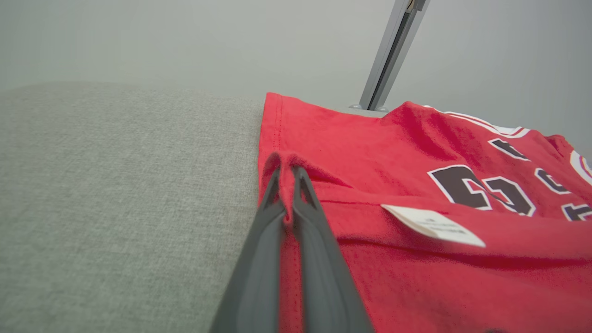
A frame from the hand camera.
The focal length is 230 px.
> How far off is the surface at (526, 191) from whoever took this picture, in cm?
approx. 17.3 centimetres
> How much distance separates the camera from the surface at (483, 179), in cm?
approx. 18.3 centimetres
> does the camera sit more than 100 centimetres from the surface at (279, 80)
no
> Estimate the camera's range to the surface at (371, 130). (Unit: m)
approx. 0.242 metres
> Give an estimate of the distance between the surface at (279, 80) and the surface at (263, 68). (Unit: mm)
approx. 47 millimetres
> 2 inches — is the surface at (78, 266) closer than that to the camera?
no
